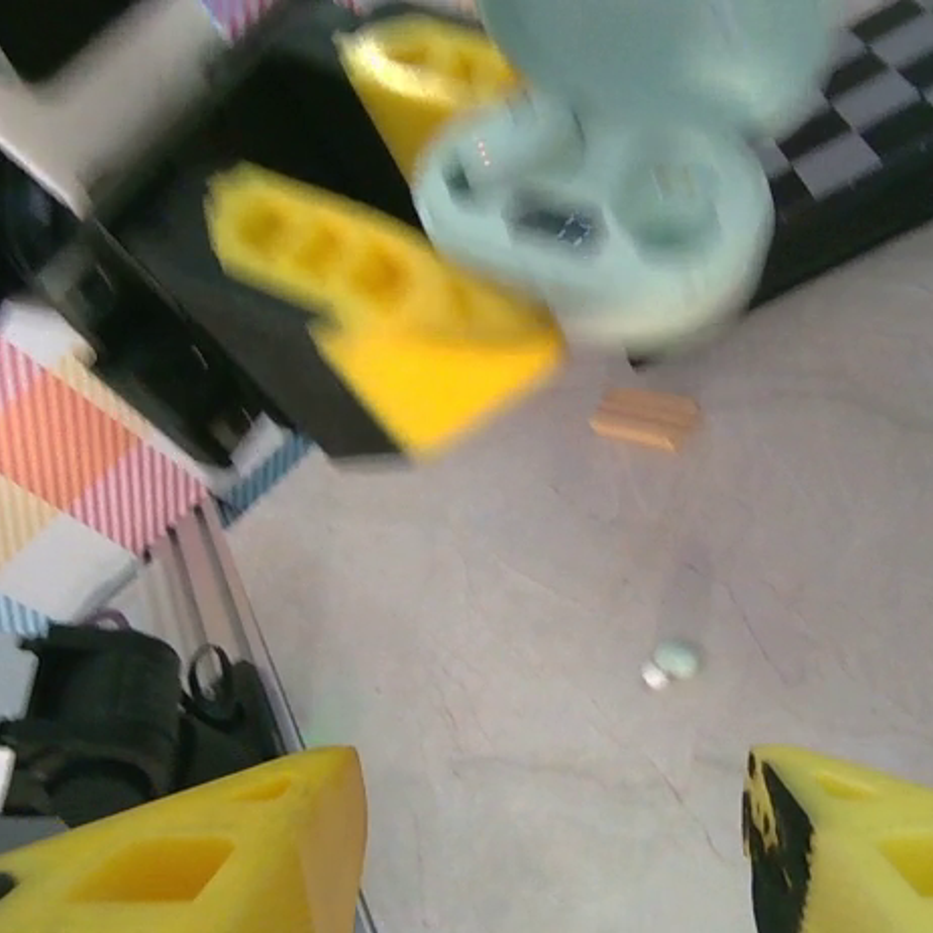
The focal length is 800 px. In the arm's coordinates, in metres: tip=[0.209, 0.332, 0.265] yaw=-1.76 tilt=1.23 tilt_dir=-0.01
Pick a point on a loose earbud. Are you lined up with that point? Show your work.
Loose earbud: pixel (671, 663)
Going straight down, the gripper lands: below the image
Error right in the image ≈ -0.059 m
Error up in the image ≈ 0.153 m
Image right, in the arm's axes = (cos(yaw), sin(yaw)) = (cos(-1.76), sin(-1.76)) = (-0.188, -0.982)
Image up, in the arm's axes = (-sin(yaw), cos(yaw)) = (0.982, -0.188)
Move = error right × image right + error up × image up = -0.059 × (-0.188, -0.982) + 0.153 × (0.982, -0.188) = (0.161, 0.029) m
Target = tip + move = (0.209, 0.332) + (0.161, 0.029) = (0.370, 0.361) m
Length of the move = √(0.161² + 0.029²) = 0.164 m
Lined up (within 0.02 m)? 0.164 ≥ 0.02, so no
